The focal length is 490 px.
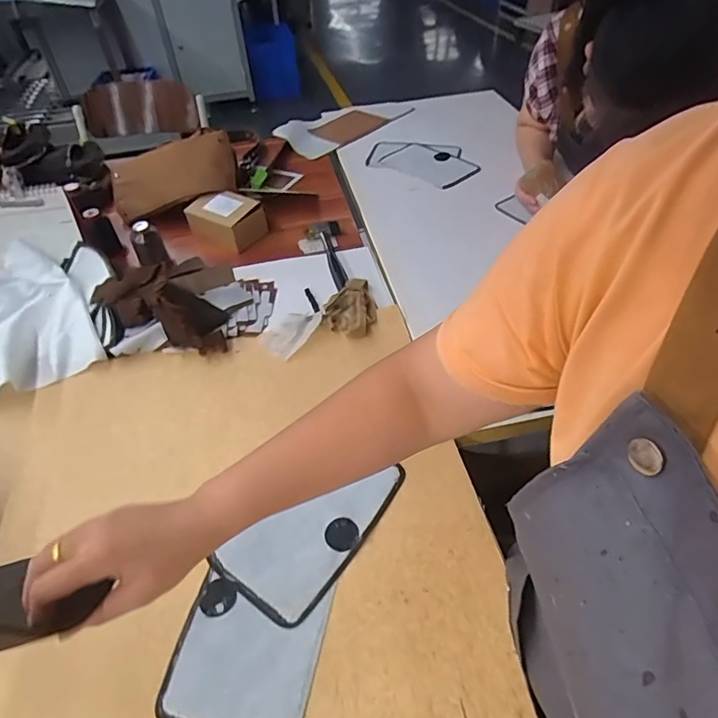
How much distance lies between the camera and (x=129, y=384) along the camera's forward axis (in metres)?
0.722

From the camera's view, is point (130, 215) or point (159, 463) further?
point (130, 215)

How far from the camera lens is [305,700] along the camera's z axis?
453 millimetres

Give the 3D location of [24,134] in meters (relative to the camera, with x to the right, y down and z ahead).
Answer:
(-0.708, -0.475, 1.036)

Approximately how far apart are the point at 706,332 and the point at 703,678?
4.78 inches

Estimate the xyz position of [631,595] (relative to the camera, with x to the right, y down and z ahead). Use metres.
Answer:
(0.108, 0.094, 0.195)

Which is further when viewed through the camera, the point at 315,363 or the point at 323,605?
the point at 315,363

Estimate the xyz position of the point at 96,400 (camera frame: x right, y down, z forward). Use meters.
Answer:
(-0.374, 0.060, 0.697)

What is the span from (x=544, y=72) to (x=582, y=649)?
94.2 cm

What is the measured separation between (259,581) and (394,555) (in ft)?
0.485

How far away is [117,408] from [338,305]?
36.3 centimetres

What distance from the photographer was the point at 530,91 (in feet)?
3.084

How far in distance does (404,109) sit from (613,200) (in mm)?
1274

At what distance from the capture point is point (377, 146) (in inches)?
47.46

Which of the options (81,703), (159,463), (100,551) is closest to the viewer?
(100,551)

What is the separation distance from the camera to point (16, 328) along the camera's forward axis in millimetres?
754

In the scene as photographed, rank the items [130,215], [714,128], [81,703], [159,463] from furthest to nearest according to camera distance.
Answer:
[130,215]
[159,463]
[81,703]
[714,128]

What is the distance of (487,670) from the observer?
0.458 meters

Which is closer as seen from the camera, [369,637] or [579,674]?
[579,674]

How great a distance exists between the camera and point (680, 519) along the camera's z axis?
179 millimetres

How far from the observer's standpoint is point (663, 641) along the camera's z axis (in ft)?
0.597

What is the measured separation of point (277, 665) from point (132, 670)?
0.142 m

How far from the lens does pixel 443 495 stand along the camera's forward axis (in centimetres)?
57.9
